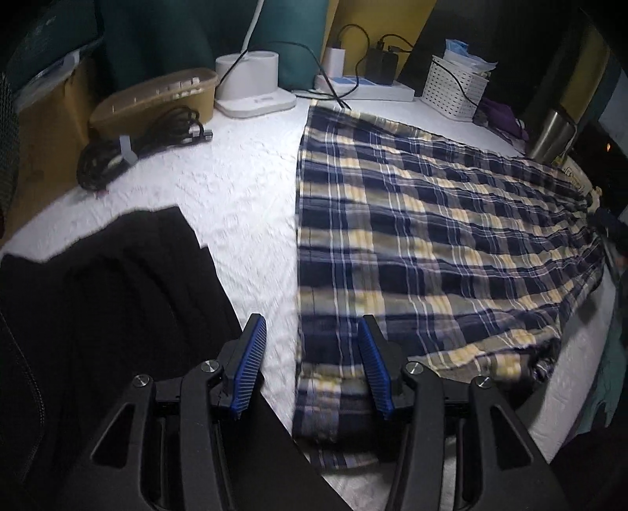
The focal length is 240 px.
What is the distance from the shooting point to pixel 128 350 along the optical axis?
0.294ft

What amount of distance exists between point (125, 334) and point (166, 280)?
0.038m

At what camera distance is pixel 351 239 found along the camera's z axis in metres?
0.155

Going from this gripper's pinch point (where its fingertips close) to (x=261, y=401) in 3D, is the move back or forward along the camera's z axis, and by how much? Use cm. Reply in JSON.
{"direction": "back", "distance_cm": 3.1}

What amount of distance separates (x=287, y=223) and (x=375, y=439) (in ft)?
0.459

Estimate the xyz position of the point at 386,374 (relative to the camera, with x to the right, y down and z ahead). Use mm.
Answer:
(26, 40, 76)

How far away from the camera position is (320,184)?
0.178m

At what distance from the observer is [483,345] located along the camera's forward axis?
0.113 metres

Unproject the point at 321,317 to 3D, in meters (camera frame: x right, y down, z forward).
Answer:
(0.004, 0.029, 0.124)

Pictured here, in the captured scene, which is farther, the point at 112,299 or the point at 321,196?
the point at 321,196

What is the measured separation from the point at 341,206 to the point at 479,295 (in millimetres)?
121

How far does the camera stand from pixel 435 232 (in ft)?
0.548

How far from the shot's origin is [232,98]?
0.251 m

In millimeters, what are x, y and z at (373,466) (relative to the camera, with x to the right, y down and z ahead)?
(30, 101, 85)

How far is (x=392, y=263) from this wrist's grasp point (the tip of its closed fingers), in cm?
6.3

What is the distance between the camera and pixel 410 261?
15.0 cm

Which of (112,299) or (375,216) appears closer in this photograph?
(112,299)

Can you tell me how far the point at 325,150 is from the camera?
20.2cm

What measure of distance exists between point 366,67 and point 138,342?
0.478 meters

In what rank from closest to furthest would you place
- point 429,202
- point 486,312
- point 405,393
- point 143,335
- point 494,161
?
1. point 405,393
2. point 143,335
3. point 486,312
4. point 429,202
5. point 494,161

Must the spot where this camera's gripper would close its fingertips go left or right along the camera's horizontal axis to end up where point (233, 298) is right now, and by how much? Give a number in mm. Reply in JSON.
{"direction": "left", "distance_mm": 44}

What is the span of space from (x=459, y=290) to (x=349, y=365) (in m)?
0.093

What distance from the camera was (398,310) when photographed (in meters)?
0.130

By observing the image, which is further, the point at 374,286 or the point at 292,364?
the point at 374,286

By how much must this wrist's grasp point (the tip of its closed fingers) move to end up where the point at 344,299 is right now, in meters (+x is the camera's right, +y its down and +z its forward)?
(0.017, -0.014, 0.001)

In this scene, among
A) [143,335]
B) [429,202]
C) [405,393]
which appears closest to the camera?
[405,393]

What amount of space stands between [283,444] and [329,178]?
0.590ft
